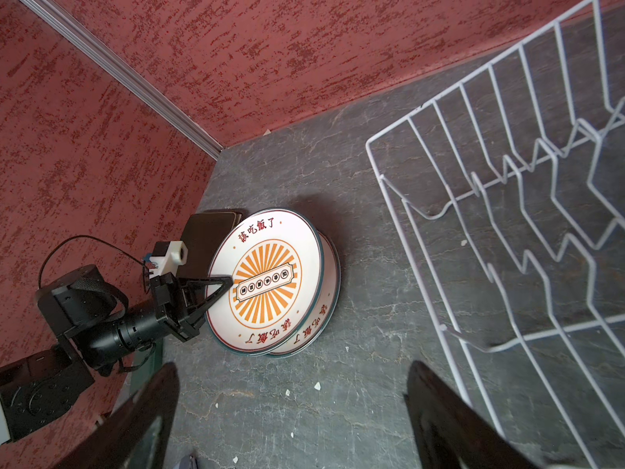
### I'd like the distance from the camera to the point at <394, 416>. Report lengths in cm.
about 29.1 centimetres

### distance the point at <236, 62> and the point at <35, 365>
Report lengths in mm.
about 572 millimetres

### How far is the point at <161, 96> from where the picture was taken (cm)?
about 68.1 centimetres

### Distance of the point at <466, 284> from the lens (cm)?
about 30.4 centimetres

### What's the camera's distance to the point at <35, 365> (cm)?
about 28.8 centimetres

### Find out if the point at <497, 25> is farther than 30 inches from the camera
no

